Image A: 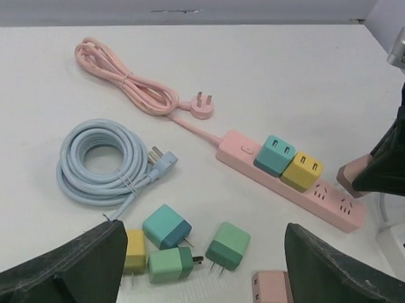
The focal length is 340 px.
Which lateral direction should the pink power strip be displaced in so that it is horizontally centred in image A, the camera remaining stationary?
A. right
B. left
B
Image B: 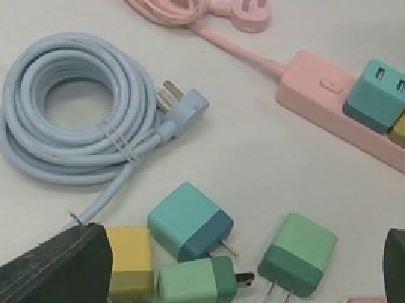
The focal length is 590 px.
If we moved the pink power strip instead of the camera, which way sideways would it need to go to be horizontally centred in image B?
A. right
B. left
B
